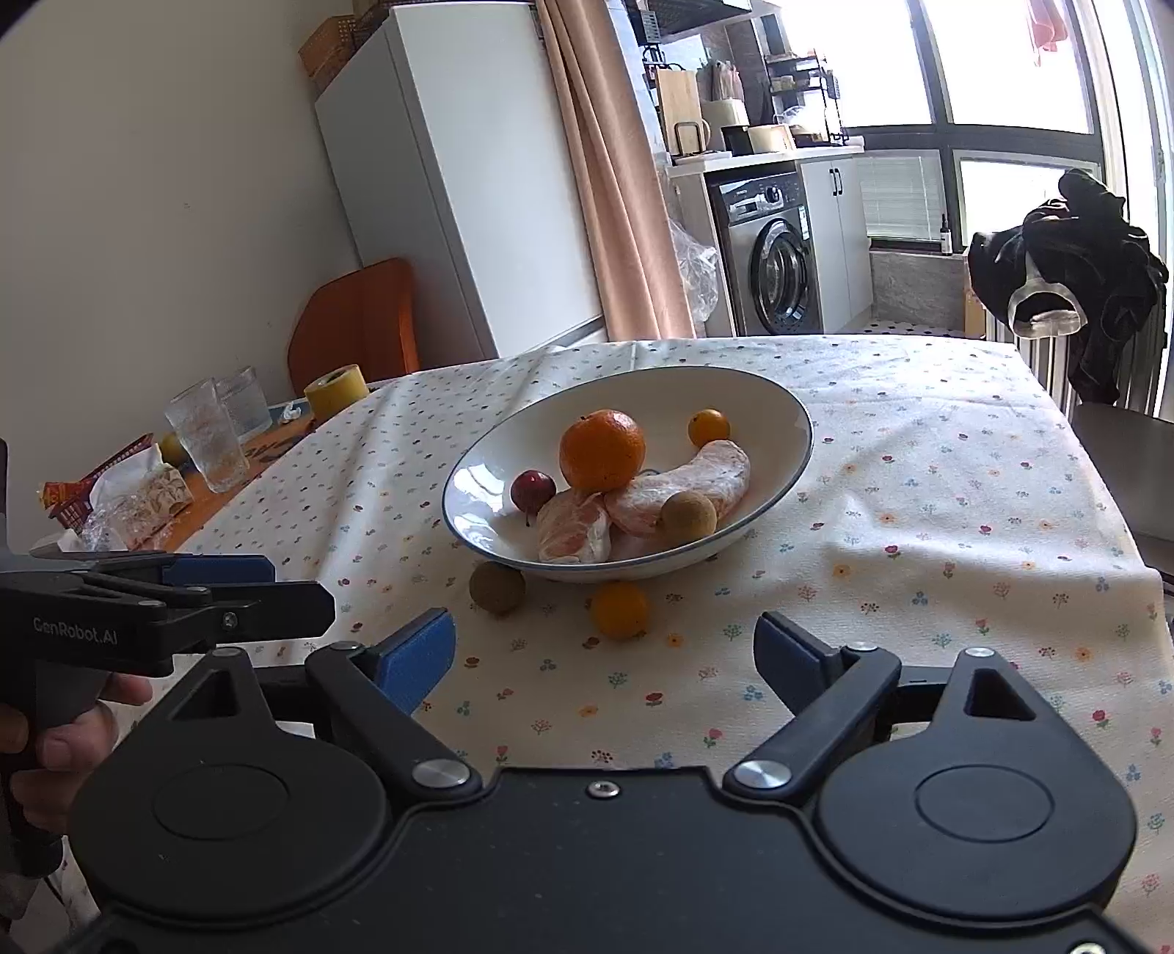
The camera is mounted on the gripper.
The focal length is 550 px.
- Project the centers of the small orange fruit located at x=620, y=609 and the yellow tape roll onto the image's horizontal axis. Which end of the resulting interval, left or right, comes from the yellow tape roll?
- left
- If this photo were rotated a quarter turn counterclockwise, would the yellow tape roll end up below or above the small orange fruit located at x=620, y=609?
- below
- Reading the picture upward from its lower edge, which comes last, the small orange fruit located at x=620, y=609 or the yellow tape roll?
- the yellow tape roll
